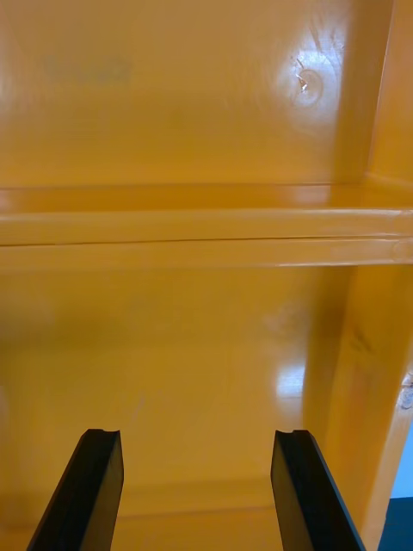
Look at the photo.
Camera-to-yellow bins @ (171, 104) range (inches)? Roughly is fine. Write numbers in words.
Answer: Eight inches.
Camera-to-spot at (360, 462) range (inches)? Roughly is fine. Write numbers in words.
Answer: Ten inches.
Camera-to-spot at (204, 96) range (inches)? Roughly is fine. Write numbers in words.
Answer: Eight inches.
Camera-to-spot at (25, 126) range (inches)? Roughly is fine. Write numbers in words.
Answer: Eight inches.
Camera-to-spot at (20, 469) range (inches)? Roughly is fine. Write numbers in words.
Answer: Eleven inches.
